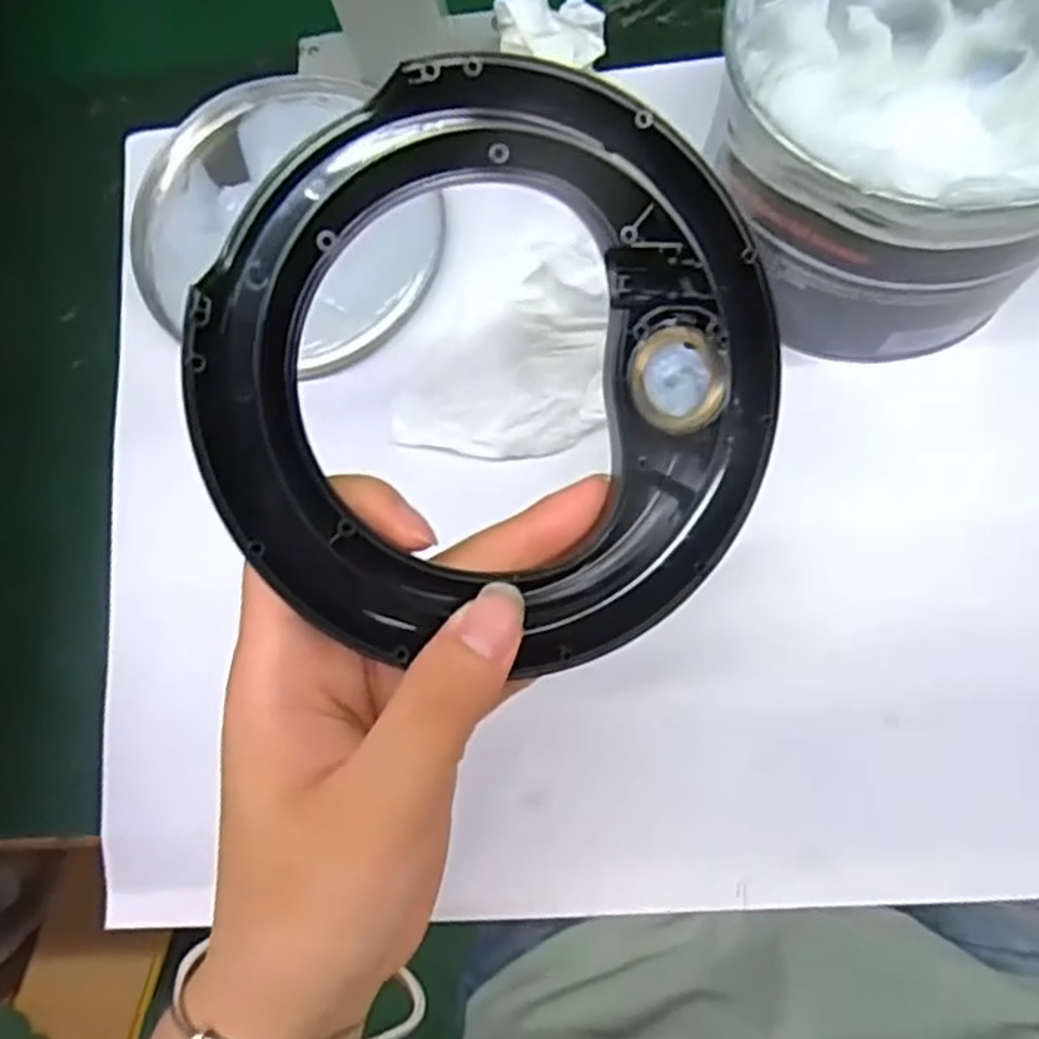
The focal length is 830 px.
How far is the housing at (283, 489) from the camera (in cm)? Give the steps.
Opposite edges: (513, 58), (513, 678)
True size ≈ 14.1 cm
Size in the image = 678 − 58 = 620 px
Depth = focal length × true size / size in the image = 830 × 14.1 / 620 = 18.9 cm
